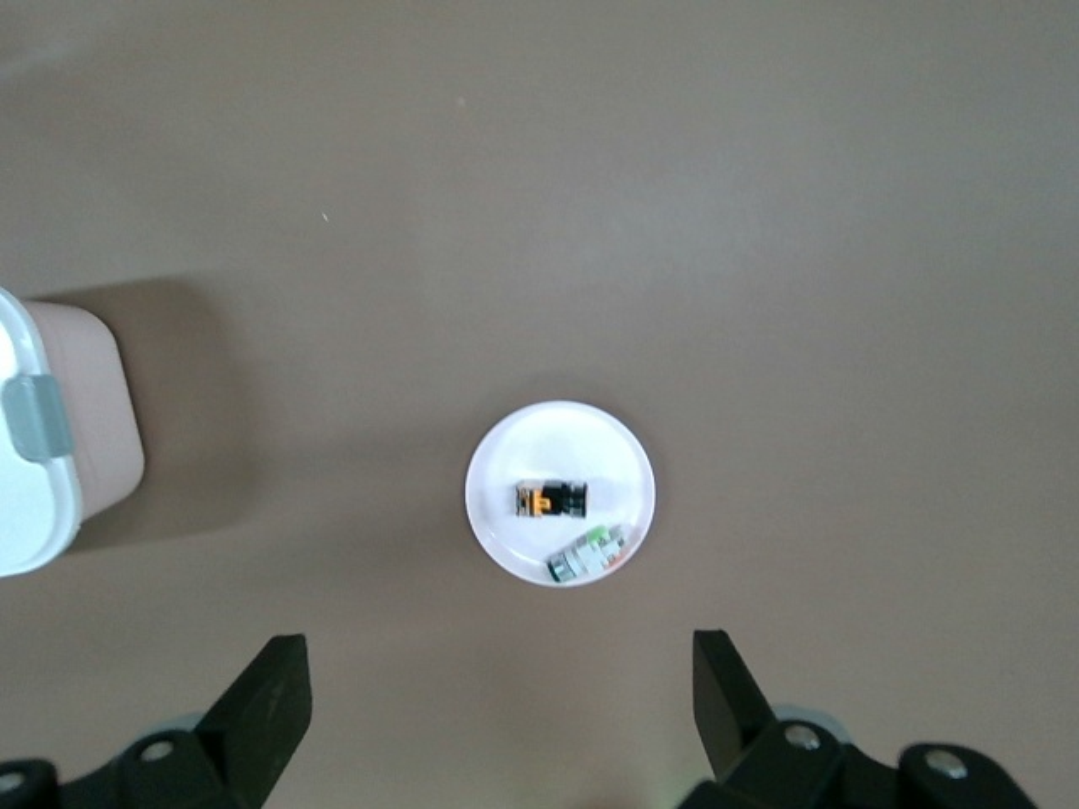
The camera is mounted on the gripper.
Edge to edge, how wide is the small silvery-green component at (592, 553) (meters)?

0.039m

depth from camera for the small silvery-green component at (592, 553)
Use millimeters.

629mm

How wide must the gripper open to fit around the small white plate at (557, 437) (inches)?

7.3in

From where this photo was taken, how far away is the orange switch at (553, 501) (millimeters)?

614mm

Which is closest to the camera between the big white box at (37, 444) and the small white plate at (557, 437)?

the big white box

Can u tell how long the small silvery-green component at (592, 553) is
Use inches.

3.2in

